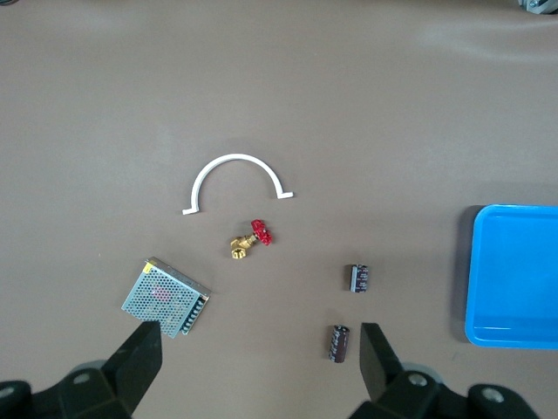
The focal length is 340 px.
(1) How far from the camera would you say the surface at <490, 78> is?
A: 24 inches
B: 15 inches
C: 10 inches
Solution: A
(2) In the actual world, the surface at <170, 96> is how far from the surface at <540, 113>?
A: 27 inches
B: 58 inches
C: 12 inches
D: 127 inches
Solution: A
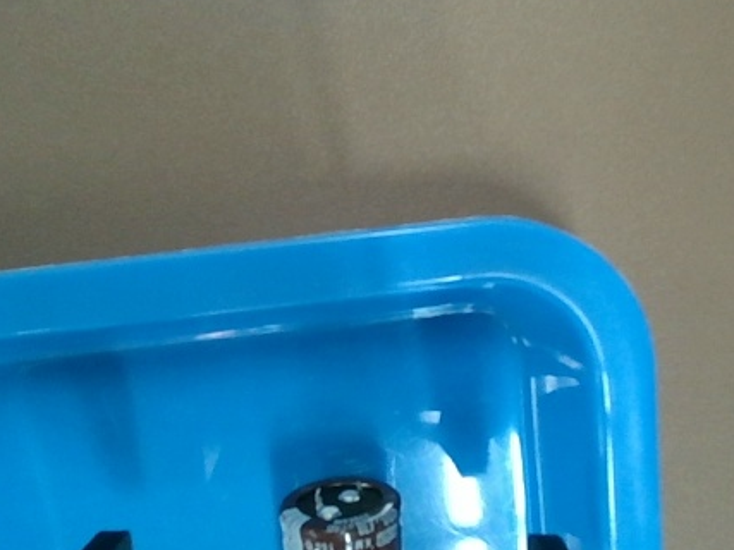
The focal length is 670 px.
(3) How far from the camera would you say the surface at <85, 447> is?
A: 3 inches
B: 7 inches
C: 1 inch
D: 2 inches
Solution: B
(4) In the actual world, the surface at <339, 86> is how far from the surface at <85, 447>? Roughly is fine.
Solution: 5 inches
